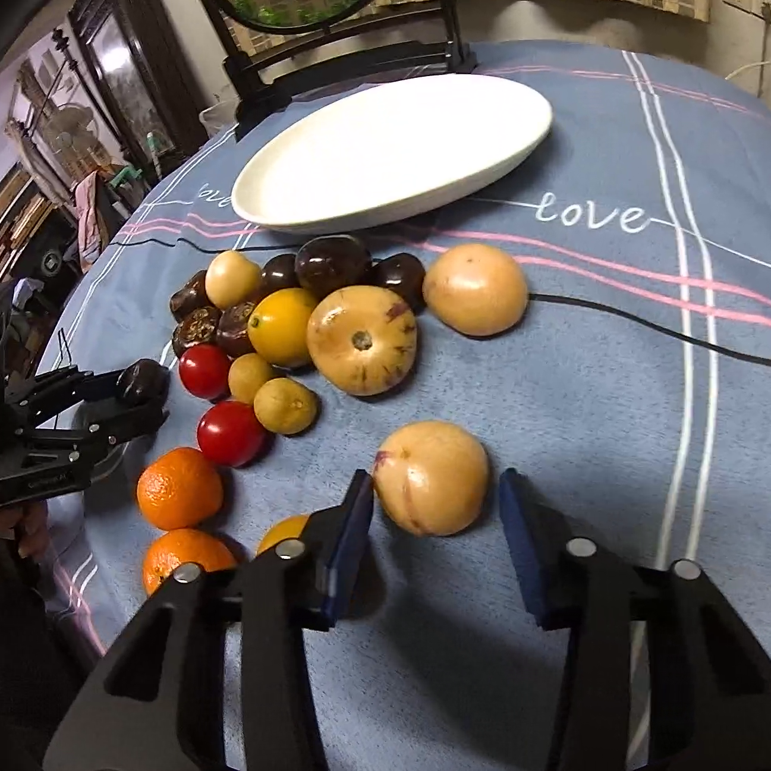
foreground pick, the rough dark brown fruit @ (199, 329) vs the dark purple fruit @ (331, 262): the dark purple fruit
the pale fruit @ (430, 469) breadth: 4 cm
